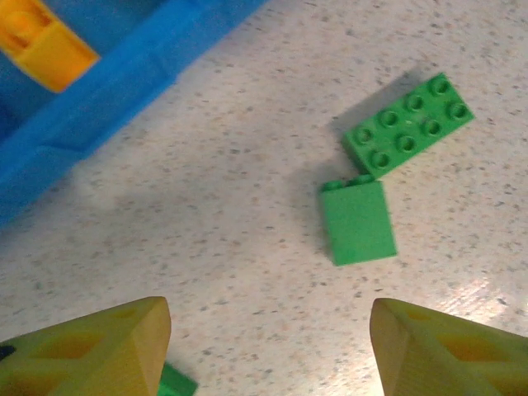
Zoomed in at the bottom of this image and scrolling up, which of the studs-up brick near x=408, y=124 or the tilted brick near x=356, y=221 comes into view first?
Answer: the tilted brick
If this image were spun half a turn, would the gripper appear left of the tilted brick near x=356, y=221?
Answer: no
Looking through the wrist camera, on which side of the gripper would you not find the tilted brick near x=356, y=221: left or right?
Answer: left
